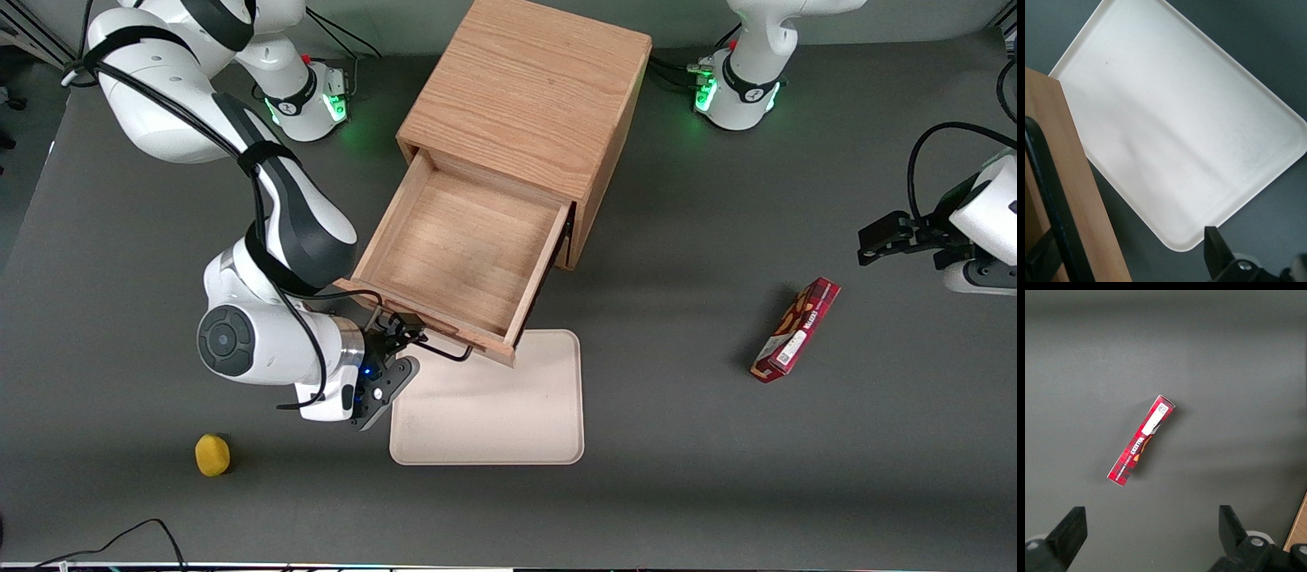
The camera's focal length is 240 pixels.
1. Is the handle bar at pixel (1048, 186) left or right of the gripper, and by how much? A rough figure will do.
left 4 cm
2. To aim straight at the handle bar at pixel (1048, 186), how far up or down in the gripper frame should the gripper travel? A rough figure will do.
up 4 cm
